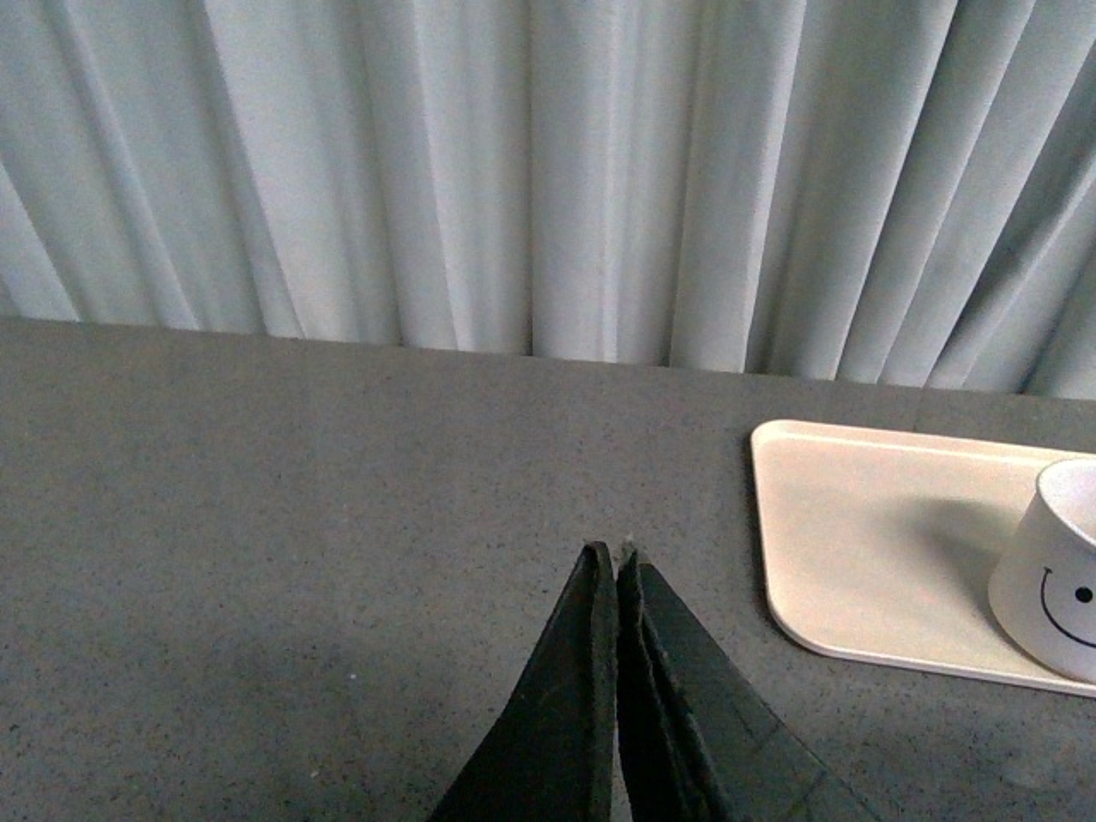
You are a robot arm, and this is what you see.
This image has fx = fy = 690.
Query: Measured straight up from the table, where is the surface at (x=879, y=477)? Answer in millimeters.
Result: 0 mm
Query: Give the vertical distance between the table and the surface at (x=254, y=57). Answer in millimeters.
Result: 259 mm
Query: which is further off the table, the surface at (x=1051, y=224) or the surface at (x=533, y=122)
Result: The surface at (x=533, y=122)
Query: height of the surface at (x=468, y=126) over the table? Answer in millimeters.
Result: 209 mm
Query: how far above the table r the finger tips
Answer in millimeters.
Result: 217 mm
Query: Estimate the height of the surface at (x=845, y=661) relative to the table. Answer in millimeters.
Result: 0 mm
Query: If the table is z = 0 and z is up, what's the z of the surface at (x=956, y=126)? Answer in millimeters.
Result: 228 mm
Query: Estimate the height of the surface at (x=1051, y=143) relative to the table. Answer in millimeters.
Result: 216 mm
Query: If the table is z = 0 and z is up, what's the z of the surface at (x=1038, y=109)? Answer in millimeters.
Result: 240 mm
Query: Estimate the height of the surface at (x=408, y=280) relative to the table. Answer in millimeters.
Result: 74 mm
